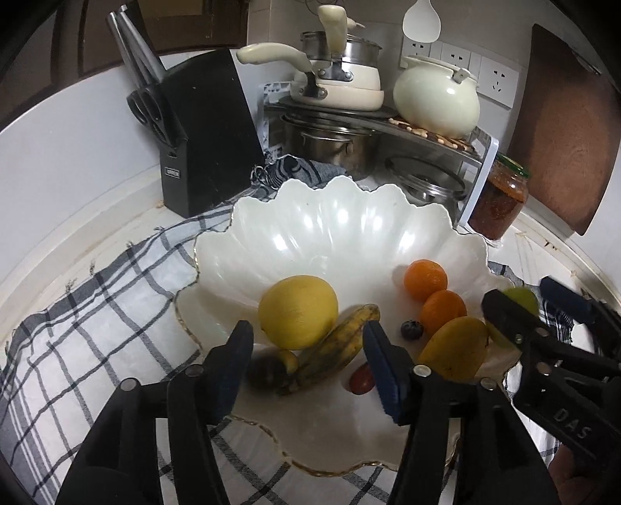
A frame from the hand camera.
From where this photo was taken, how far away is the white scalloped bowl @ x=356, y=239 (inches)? From where the picture was taken, the white scalloped bowl @ x=356, y=239 is about 10.8 in away.
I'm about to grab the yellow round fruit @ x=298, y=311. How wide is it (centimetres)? To grasp the yellow round fruit @ x=298, y=311, the gripper must open about 5.8 cm.
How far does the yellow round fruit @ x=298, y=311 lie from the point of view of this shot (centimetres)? The range from the camera to the yellow round fruit @ x=298, y=311 is 15.7 cm.
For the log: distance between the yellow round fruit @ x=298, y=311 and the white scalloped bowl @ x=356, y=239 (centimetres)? The estimated distance from the white scalloped bowl @ x=356, y=239 to the yellow round fruit @ x=298, y=311 is 14.6 cm.
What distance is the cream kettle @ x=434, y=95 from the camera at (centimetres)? The distance from the camera to the cream kettle @ x=434, y=95 is 25.7 cm.
